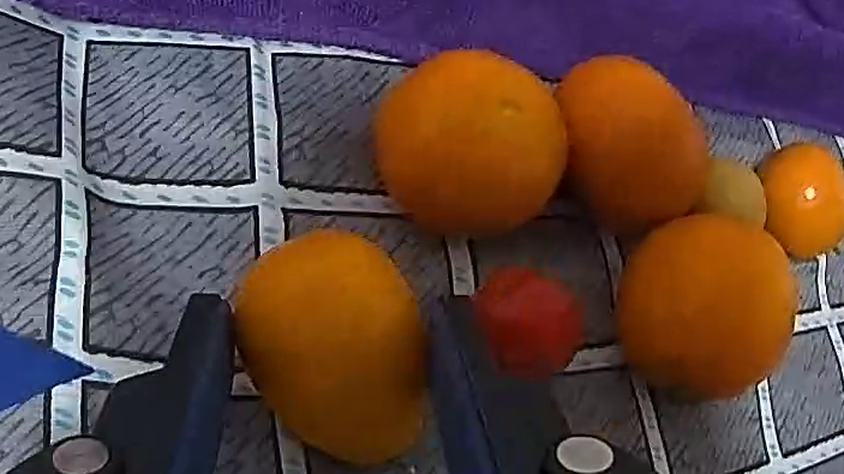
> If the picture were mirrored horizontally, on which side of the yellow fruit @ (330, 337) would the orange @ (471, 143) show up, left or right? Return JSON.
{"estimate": "left"}
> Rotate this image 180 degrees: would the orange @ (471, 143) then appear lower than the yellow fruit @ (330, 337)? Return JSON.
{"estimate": "yes"}
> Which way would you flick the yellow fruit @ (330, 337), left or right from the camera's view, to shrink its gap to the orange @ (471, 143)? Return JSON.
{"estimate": "right"}
